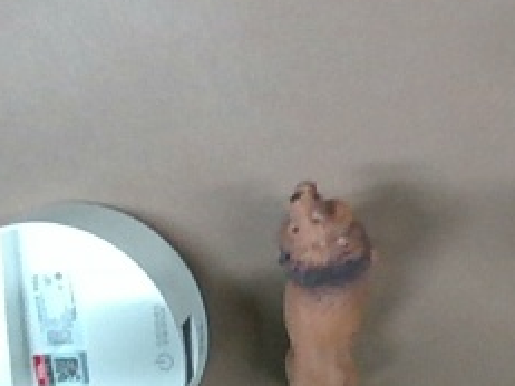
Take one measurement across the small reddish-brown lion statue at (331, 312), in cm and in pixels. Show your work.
True span ~ 3.1 cm
Edges: (284, 312), (364, 312)
Span in the image = 364 - 284 = 80 px
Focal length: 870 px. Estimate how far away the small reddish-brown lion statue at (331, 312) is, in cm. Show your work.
Depth = focal length * true span / span in the image = 870 * 3.1 / 80 = 33.7 cm
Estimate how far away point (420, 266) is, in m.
0.37
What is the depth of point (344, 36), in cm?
36.0
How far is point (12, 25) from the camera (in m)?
0.38
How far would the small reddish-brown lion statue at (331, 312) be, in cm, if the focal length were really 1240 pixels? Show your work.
Depth = focal length * true span / span in the image = 1240 * 3.1 / 80 = 48.0 cm
